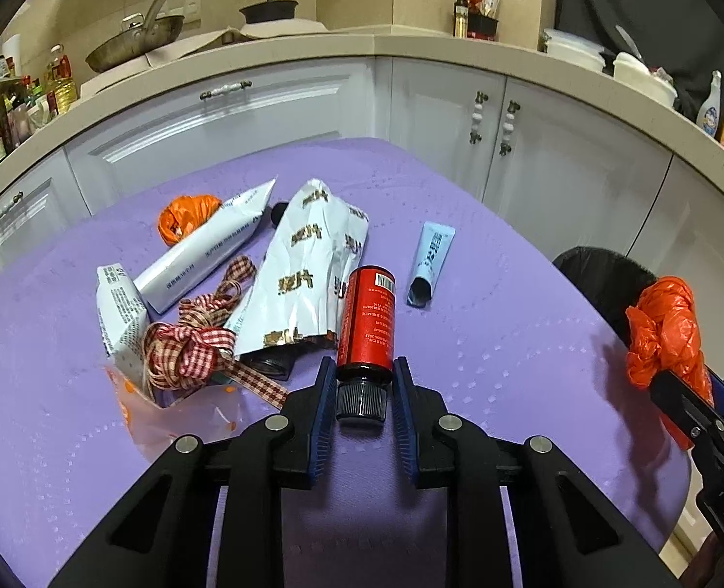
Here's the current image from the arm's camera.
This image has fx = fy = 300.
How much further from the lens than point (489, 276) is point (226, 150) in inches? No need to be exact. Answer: 16 inches.
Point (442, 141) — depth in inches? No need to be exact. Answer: 25 inches.
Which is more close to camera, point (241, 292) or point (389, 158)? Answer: Point (241, 292).
